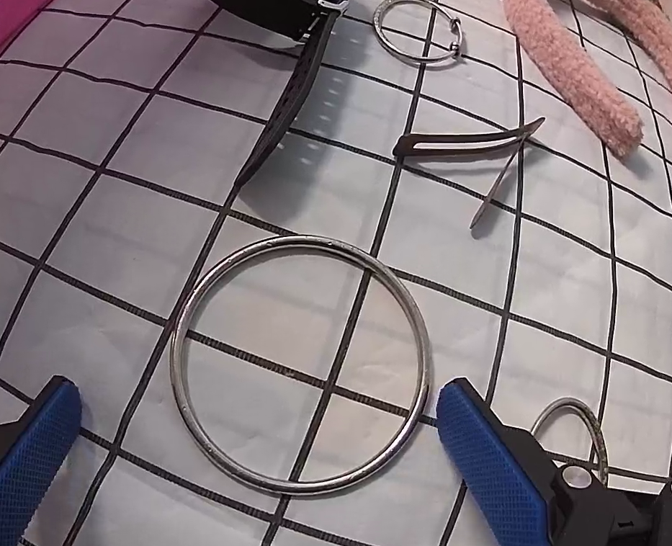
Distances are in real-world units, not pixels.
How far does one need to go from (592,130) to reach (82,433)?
0.761 feet

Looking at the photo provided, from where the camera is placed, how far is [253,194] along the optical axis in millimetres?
133

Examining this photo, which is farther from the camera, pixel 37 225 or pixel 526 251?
pixel 526 251

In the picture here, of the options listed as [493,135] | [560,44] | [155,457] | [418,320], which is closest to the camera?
[155,457]

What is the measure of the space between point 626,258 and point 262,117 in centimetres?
15.2

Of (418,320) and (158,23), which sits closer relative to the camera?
(418,320)

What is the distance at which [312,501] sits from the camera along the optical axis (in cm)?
10.2

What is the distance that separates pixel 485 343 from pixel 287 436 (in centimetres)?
6.4

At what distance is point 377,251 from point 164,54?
0.116 meters

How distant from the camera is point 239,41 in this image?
0.161 meters

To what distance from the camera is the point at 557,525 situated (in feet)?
0.209

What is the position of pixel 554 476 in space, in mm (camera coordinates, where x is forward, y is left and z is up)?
(73, -45, -40)

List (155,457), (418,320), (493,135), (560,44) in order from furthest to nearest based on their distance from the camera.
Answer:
1. (560,44)
2. (493,135)
3. (418,320)
4. (155,457)

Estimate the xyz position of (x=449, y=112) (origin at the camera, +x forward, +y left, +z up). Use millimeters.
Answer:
(161, -46, 61)

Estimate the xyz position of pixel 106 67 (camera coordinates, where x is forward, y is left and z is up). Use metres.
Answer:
(0.146, 0.090, 0.084)

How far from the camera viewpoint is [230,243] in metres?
0.126

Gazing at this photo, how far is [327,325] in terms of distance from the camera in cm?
12.1

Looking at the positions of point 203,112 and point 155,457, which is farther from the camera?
point 203,112

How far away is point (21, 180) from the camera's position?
0.121m

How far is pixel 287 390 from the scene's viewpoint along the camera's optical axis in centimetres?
11.2

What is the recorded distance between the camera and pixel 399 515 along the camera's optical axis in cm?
10.4

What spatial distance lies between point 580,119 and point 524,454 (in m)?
0.163

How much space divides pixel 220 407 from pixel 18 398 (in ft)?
0.193
